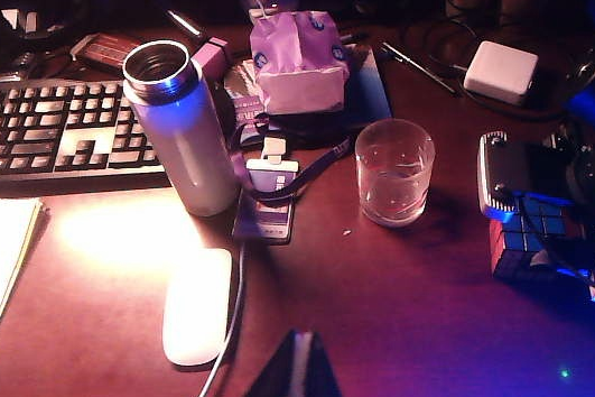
The side of the gripper that the cup is on is the right.
The lateral shift required before the jaws line up with the cube is 155 mm to the right.
Relative to the camera, the cup sits at a depth of 534 mm.
